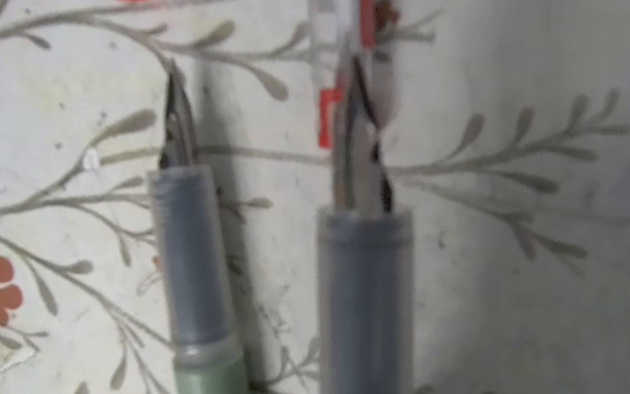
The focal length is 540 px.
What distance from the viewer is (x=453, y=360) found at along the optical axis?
0.270ft

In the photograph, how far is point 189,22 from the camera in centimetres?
9.2

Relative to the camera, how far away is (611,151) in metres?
0.070

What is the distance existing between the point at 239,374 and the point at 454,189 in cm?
4.6

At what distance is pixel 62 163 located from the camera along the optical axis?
0.107 metres

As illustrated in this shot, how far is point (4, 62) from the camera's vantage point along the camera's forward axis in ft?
0.354

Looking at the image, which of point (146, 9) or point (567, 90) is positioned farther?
point (146, 9)

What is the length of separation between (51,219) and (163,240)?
0.108 ft

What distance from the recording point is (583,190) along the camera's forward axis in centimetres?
7.2

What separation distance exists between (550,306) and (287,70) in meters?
0.052

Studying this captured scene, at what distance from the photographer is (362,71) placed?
79mm

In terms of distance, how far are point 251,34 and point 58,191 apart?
0.160 ft

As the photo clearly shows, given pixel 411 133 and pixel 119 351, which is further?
pixel 119 351

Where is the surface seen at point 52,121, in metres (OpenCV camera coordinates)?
(-0.047, -0.012, 0.106)

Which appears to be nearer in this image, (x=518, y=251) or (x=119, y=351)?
(x=518, y=251)

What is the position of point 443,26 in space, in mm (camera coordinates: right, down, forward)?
(18, -22, 76)

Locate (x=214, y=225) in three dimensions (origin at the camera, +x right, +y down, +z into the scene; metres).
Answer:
(-0.016, 0.005, 0.089)

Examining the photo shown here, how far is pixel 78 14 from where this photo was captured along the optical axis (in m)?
0.100

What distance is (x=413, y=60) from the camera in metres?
0.078
